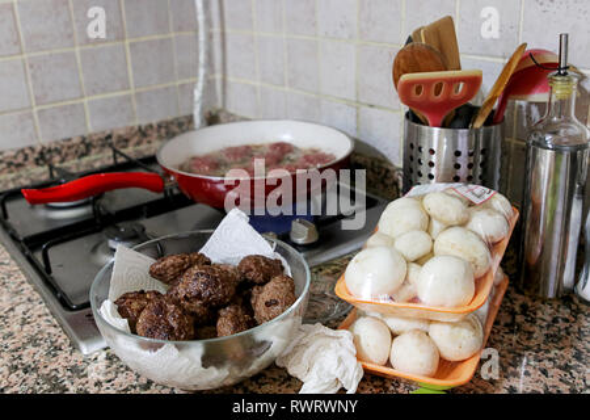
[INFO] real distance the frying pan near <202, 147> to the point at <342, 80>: 0.2 meters
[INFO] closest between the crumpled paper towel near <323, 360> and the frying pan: the crumpled paper towel
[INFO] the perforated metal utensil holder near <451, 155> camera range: 1.1 meters
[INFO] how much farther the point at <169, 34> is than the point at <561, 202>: 0.6 meters
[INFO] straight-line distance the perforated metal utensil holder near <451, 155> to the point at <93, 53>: 0.7 meters
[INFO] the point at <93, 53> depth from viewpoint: 1.5 meters
